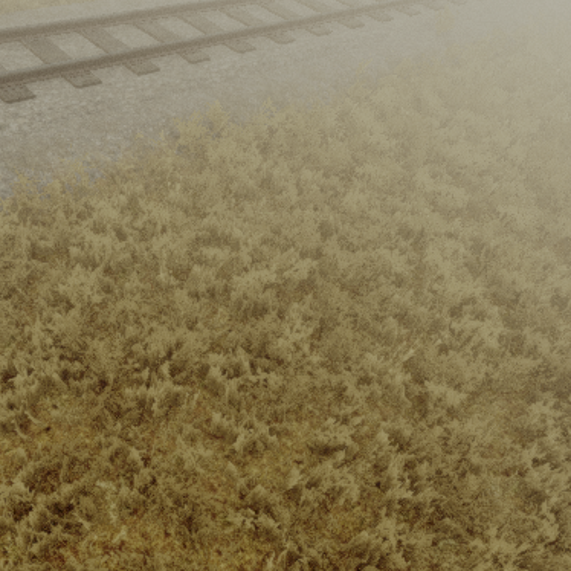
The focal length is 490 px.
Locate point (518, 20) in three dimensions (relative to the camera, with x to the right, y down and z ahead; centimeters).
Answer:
(661, -759, 1689)

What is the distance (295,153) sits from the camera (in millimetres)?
9266

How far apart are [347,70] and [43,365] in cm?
938

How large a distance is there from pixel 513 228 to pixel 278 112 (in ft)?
15.4

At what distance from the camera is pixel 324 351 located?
6.19 meters

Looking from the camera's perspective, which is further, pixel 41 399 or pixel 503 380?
pixel 503 380

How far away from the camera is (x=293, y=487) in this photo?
15.7 feet

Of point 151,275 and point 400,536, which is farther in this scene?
point 151,275

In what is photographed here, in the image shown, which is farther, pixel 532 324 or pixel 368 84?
pixel 368 84

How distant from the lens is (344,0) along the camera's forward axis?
1427cm

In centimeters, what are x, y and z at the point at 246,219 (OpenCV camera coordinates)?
(-65, -98, 772)

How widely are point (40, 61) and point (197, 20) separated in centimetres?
395

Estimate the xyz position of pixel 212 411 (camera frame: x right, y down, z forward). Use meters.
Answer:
(-0.77, 1.33, 4.94)

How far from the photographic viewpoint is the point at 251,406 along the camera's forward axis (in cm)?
544

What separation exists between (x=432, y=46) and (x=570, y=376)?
9.92 metres

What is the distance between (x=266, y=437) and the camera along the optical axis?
494 centimetres

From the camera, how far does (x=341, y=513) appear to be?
4754 millimetres

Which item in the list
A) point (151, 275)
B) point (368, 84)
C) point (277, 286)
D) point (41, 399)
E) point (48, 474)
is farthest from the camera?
point (368, 84)

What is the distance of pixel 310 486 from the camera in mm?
4869

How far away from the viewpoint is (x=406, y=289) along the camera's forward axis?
7.05 m

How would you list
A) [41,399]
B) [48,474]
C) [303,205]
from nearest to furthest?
[48,474] < [41,399] < [303,205]

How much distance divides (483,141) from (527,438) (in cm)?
663

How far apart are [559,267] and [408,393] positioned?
12.6ft
